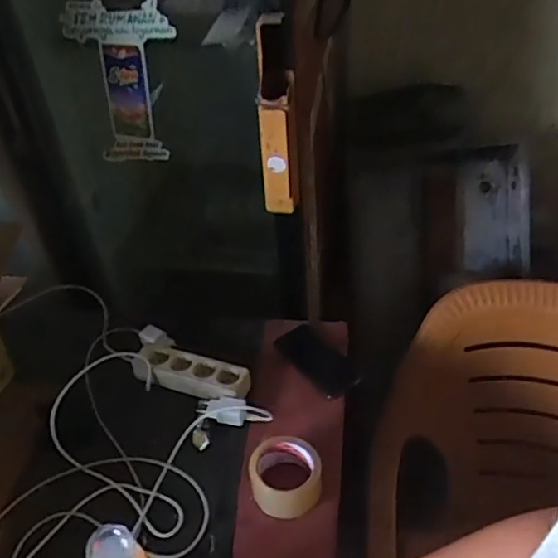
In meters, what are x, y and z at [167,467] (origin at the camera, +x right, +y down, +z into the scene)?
(-0.160, 0.268, 0.821)

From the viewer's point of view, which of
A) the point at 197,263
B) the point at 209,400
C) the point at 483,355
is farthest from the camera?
the point at 197,263

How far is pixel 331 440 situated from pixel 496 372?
0.430m

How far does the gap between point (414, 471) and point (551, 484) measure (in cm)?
26.1

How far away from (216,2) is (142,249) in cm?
89.6

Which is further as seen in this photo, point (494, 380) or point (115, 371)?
point (494, 380)

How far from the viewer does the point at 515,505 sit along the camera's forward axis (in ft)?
3.659

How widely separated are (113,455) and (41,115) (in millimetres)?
572

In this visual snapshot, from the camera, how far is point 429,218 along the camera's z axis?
1525 mm

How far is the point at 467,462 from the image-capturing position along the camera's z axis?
44.52 inches

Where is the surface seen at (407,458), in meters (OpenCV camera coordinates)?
(0.250, 0.349, 1.128)

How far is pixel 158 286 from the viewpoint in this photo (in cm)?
129.1

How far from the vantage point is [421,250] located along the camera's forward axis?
62.92 inches

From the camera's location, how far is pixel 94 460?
84.5 centimetres

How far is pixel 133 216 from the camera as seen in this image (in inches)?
47.55

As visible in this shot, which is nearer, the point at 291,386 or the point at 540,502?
the point at 291,386

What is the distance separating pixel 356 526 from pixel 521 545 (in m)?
0.724

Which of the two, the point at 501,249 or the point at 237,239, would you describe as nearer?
the point at 237,239

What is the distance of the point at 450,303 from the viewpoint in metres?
1.086

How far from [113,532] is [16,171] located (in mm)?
732

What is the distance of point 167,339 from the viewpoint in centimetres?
99.6

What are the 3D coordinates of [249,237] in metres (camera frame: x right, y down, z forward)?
(-0.067, -0.093, 1.302)

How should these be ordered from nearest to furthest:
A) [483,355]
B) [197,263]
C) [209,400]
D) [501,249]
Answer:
[209,400] → [483,355] → [197,263] → [501,249]
